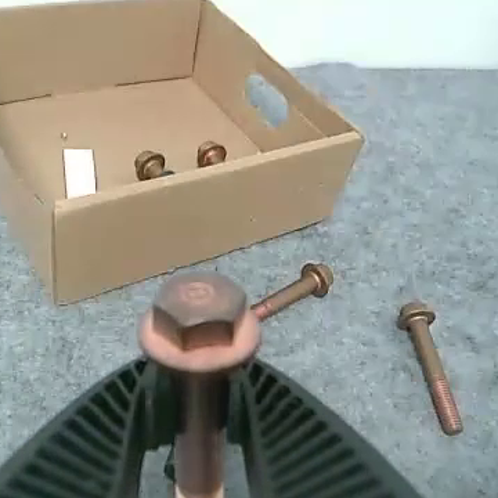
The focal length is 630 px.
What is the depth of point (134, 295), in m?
0.317
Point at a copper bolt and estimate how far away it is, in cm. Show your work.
Location: (417, 316)
Edges: (409, 302), (463, 430)
Size in pixels = sqrt((463 - 409)^2 + (430 - 302)^2) = 139 px
True size ≈ 6.4 cm
Depth = focal length * true size / size in pixels = 630 * 6.4 / 139 = 29.0 cm
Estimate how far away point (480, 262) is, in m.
0.364
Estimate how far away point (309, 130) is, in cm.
38.8
